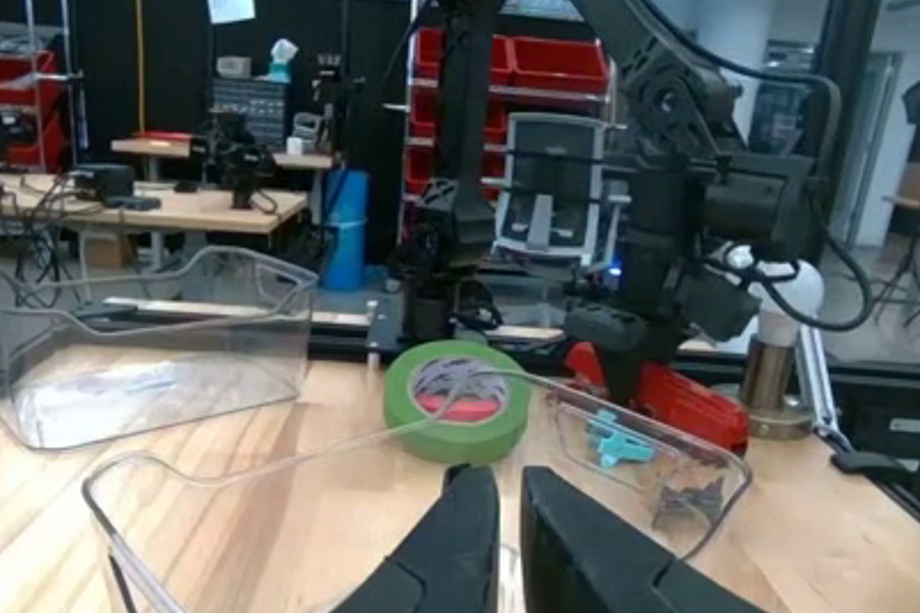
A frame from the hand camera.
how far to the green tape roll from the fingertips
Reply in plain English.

43.7 cm.

